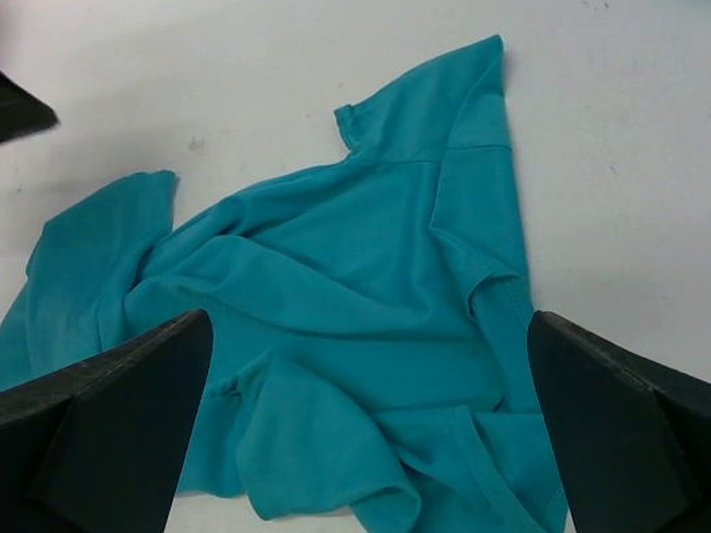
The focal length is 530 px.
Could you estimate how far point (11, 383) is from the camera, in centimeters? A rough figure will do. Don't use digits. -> forty-two centimetres
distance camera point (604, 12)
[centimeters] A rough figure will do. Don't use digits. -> forty-one centimetres
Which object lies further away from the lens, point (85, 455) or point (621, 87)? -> point (621, 87)
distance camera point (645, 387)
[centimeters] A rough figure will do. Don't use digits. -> nine centimetres
